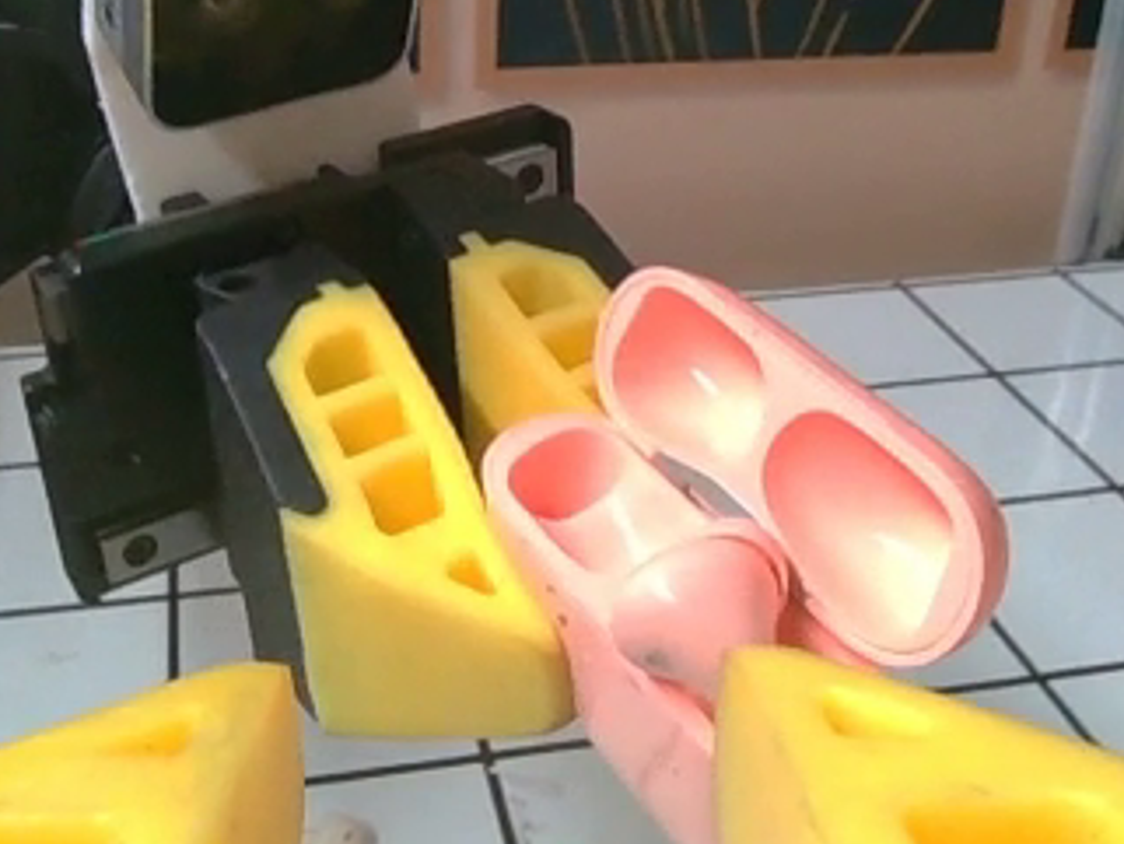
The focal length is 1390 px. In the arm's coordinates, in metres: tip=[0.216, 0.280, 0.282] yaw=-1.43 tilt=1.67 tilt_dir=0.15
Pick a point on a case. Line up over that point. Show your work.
Case: at (793, 499)
Spot straight below the gripper: below the image
Error right in the image ≈ 0.031 m
Error up in the image ≈ 0.050 m
Image right, in the arm's axes = (cos(yaw), sin(yaw)) = (cos(-1.43), sin(-1.43)) = (0.140, -0.990)
Image up, in the arm's axes = (-sin(yaw), cos(yaw)) = (0.990, 0.140)
Move = error right × image right + error up × image up = 0.031 × (0.140, -0.990) + 0.050 × (0.990, 0.140) = (0.054, -0.024) m
Goal = tip + move = (0.216, 0.280) + (0.054, -0.024) = (0.270, 0.256) m
Distance to move = √(0.054² + (-0.024)²) = 0.059 m
Lined up to begin with (within 0.02 m)? 0.059 ≥ 0.02, so no
